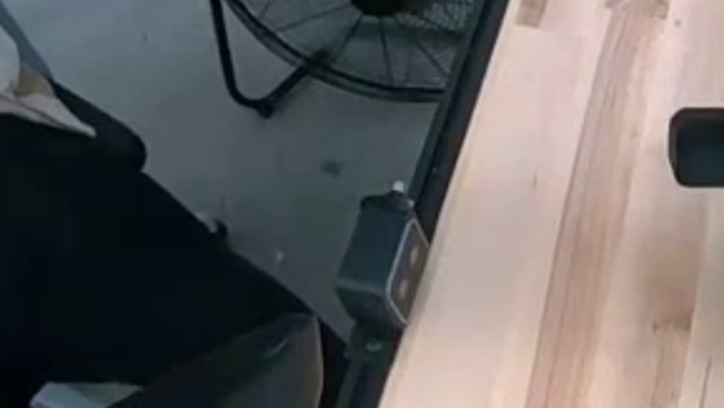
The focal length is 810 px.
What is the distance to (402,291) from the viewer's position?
38.8 cm

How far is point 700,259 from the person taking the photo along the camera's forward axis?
0.401 m

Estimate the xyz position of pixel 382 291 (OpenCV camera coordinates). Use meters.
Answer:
(0.010, 0.039, 0.371)

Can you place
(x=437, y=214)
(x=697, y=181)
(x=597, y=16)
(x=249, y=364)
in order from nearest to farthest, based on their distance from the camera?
(x=249, y=364) → (x=697, y=181) → (x=437, y=214) → (x=597, y=16)

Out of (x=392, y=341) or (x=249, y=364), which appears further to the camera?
(x=392, y=341)

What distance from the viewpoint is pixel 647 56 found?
465mm

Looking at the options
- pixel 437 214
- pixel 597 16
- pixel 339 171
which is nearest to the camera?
pixel 437 214

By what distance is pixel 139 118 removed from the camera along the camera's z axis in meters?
1.586

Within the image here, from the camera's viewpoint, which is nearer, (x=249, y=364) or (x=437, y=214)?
(x=249, y=364)

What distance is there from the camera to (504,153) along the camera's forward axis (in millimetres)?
450

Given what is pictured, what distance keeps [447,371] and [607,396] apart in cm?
7.9

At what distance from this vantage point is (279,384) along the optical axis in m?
0.093

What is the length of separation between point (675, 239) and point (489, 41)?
0.166 m

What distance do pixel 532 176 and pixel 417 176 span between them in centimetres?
6.3

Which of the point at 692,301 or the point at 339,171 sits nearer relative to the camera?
the point at 692,301

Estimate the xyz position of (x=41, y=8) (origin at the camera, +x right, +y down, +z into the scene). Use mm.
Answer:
(-612, -382, 1754)

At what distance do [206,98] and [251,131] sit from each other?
11.7cm

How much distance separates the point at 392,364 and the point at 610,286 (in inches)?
4.60

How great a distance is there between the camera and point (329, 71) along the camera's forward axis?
146.5 cm

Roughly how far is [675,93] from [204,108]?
1220mm

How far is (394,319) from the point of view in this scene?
39.1cm

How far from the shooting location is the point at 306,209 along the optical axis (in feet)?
4.732

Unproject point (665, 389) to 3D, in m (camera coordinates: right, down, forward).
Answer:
(0.146, 0.090, 0.375)
